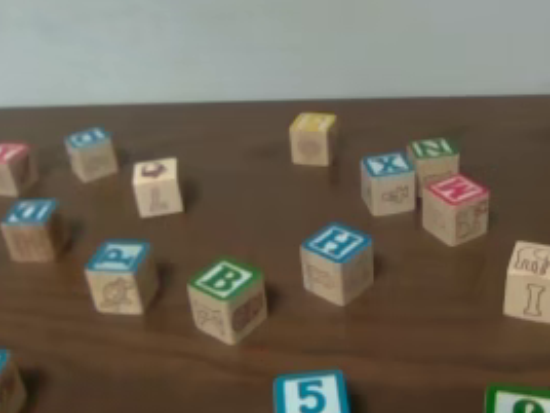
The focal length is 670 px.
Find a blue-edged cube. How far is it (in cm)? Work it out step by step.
Pixel: (339, 247)
Edge pixels: (303, 249), (371, 277)
Span in the image = √((371 − 303)² + (277 − 249)²) = 74 px
Real span ≈ 4.3 cm
Depth = focal length × real span / span in the image = 670 × 4.3 / 74 = 38.9 cm
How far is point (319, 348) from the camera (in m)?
0.346
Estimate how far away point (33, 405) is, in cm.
33.0
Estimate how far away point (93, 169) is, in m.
0.524
